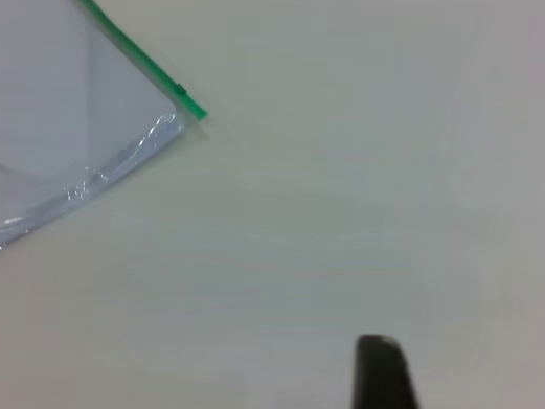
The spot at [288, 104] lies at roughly 23.1 inches from the camera.
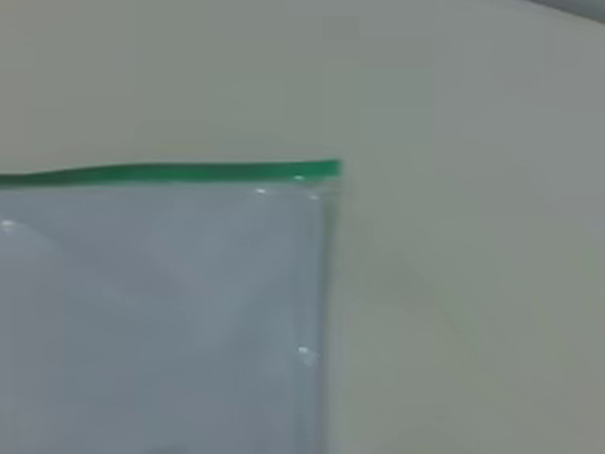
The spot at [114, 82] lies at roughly 30.3 inches from the camera.
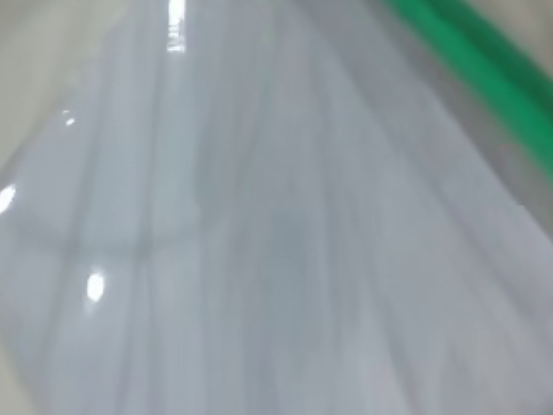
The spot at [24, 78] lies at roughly 16.4 inches from the camera.
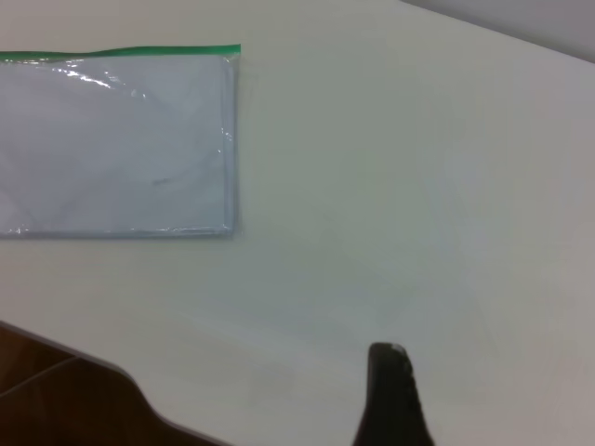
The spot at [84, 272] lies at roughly 18.8 inches from the camera.
